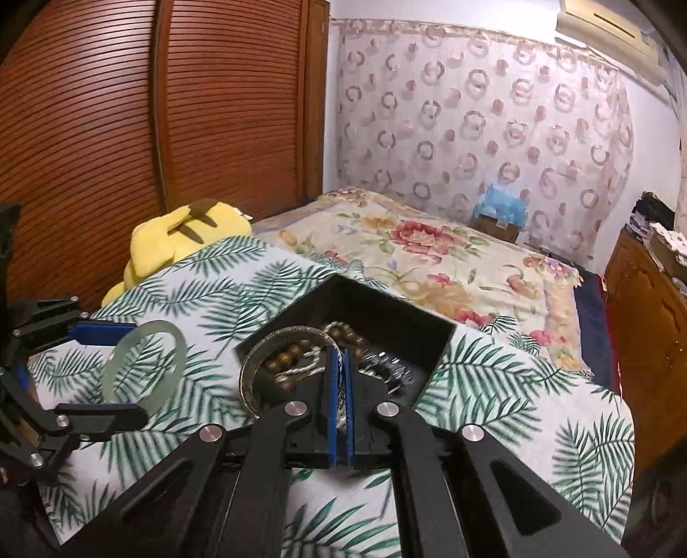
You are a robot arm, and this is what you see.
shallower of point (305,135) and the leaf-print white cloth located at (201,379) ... The leaf-print white cloth located at (201,379).
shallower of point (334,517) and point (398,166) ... Point (334,517).
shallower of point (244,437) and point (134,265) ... Point (244,437).
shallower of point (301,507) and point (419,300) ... Point (301,507).
